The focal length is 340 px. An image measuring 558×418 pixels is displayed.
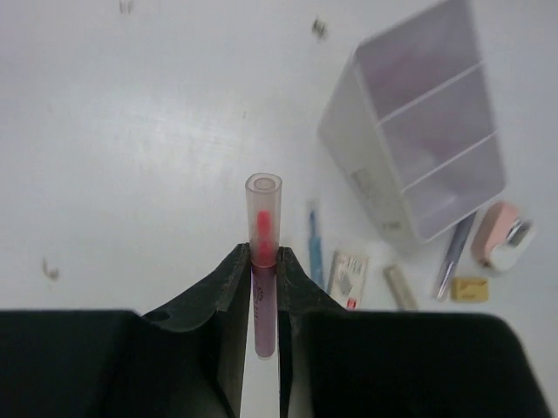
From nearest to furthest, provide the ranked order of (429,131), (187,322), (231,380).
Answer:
(187,322), (231,380), (429,131)

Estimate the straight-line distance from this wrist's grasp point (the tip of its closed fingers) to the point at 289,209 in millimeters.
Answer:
183

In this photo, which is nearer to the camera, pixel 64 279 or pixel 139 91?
pixel 64 279

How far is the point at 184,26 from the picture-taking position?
0.338 meters

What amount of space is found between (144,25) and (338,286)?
0.316m

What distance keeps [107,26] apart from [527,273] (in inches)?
19.30

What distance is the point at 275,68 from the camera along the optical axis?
13.44 inches

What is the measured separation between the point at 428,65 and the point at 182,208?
245 millimetres

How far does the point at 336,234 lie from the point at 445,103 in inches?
5.76

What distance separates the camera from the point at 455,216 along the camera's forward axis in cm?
27.3

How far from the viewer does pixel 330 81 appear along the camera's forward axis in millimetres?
345

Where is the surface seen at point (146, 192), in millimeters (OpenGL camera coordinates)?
(-121, 20, -320)

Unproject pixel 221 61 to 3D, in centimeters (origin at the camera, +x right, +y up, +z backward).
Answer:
(-5.3, 15.2, -33.8)

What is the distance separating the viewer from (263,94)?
338 mm

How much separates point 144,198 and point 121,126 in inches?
2.86

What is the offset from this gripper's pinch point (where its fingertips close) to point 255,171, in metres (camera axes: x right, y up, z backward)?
(-0.014, 0.058, -0.181)

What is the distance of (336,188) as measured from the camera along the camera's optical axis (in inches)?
13.22

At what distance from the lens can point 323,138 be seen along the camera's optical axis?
33.9 cm

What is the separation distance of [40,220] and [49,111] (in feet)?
0.340

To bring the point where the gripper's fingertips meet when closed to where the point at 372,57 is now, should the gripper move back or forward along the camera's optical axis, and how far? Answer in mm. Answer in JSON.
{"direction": "forward", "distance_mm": 94}

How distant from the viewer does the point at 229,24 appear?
34.2 centimetres

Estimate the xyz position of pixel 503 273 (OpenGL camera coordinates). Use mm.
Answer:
(232, -60, -343)

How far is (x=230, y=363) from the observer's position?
0.087m

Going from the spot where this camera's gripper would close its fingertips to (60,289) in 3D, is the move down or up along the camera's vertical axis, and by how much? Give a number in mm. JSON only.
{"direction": "down", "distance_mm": 52}

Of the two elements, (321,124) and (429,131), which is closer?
(429,131)

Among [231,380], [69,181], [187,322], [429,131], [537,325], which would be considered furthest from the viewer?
[537,325]

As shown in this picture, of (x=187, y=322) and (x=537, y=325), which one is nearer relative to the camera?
(x=187, y=322)
